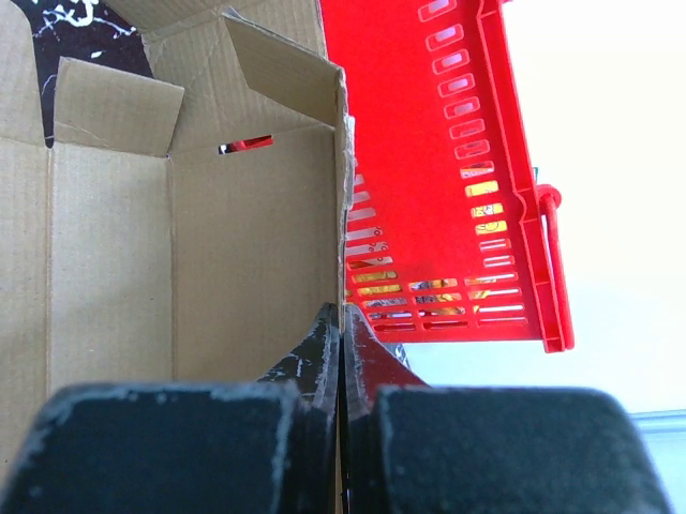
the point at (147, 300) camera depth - 20 cm.
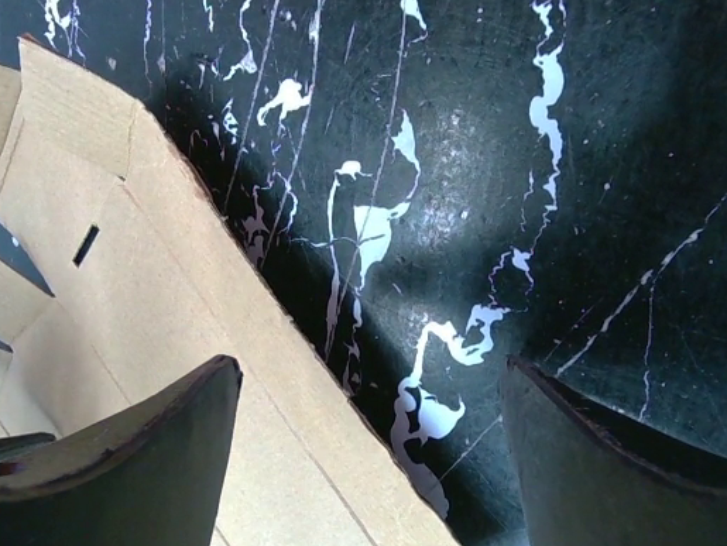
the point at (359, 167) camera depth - 16 cm.
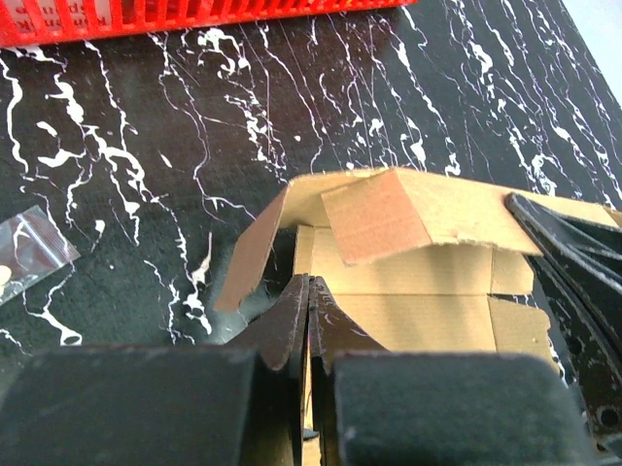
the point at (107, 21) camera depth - 24 cm.
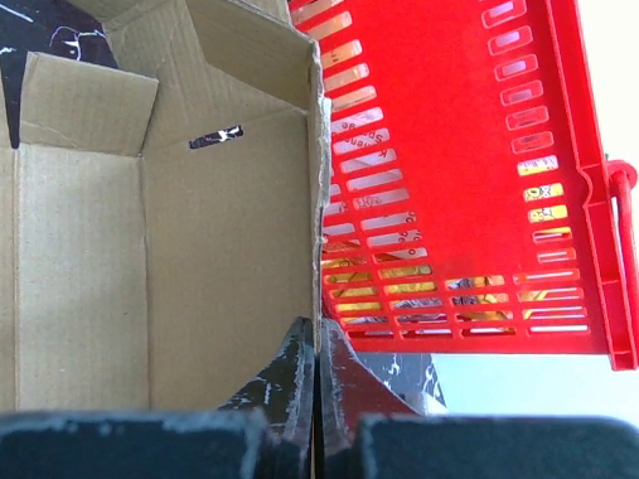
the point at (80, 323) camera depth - 22 cm.
